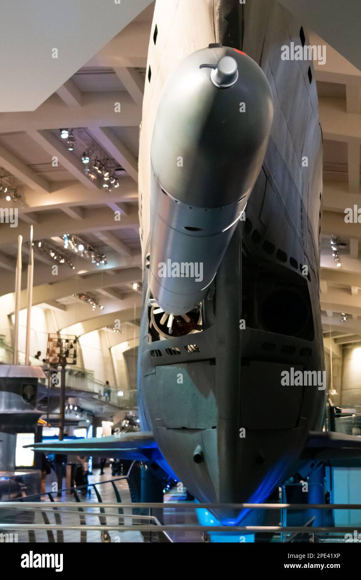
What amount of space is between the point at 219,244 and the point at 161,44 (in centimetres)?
300

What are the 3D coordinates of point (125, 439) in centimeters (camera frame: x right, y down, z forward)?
(-75, 203, 748)

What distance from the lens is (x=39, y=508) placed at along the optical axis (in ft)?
19.2

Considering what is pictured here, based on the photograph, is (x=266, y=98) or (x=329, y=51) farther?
(x=329, y=51)

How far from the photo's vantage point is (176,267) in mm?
4367

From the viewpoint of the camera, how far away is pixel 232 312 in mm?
5777

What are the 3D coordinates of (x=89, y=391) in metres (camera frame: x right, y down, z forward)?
(-5.79, 6.49, 35.16)

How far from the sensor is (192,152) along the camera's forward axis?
3.17 metres

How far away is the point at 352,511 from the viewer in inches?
447

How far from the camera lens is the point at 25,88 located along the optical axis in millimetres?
6281

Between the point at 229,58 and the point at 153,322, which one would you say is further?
the point at 153,322

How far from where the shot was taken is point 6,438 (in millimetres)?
18250

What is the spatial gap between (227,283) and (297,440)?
2.24 m

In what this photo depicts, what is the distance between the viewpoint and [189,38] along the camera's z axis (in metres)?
5.18

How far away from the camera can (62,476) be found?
19.1m

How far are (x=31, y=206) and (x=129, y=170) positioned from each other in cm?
417

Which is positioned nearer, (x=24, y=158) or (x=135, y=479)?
(x=135, y=479)

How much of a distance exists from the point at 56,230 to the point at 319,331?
1695 centimetres

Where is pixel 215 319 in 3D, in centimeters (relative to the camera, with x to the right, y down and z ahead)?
(38, 32, 591)

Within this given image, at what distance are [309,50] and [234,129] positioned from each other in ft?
14.0

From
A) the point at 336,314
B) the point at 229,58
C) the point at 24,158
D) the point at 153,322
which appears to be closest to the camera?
the point at 229,58

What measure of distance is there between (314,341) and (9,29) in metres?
4.88

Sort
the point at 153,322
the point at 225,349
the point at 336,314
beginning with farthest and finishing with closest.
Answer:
the point at 336,314, the point at 153,322, the point at 225,349
